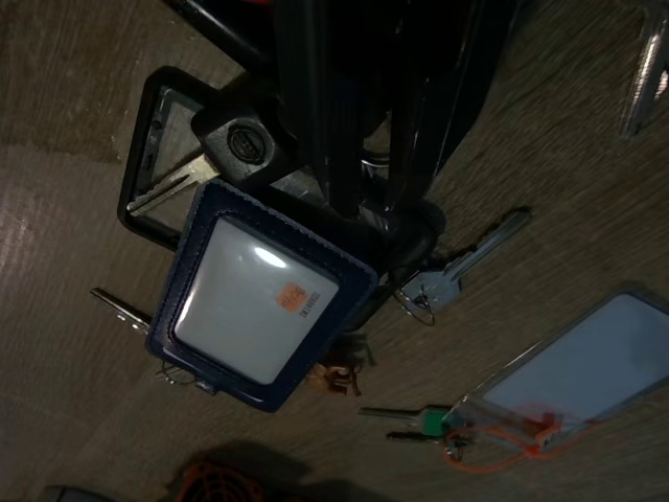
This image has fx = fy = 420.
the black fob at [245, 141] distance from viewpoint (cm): 12
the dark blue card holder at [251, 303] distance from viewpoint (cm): 17
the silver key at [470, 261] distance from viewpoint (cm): 16
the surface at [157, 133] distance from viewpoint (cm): 14
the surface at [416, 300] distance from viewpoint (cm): 17
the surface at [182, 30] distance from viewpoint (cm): 12
